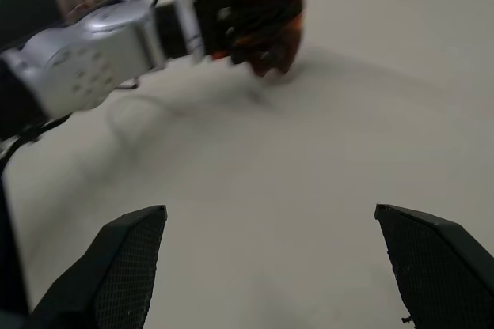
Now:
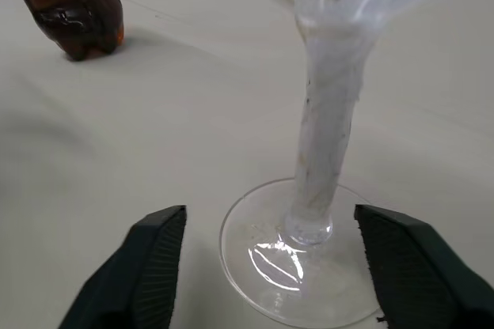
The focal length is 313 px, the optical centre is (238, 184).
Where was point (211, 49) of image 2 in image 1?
hidden
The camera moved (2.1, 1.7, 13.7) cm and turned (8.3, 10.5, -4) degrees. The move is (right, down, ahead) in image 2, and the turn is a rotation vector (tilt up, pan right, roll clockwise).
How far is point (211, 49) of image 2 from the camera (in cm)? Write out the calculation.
Match in image 1: hidden, so can't triangulate
Estimated depth ~ 28.0 cm
